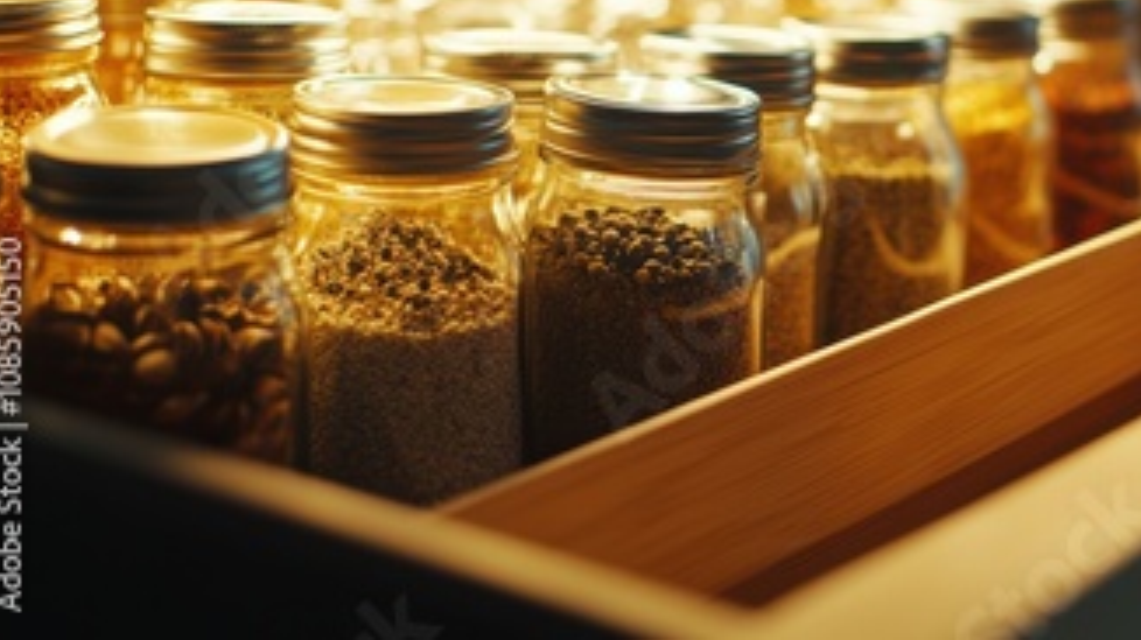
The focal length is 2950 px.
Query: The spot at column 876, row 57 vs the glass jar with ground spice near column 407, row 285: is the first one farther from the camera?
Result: yes
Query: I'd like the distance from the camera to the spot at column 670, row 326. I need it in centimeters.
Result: 79.0
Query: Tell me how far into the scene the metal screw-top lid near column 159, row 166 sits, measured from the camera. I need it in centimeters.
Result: 68.0
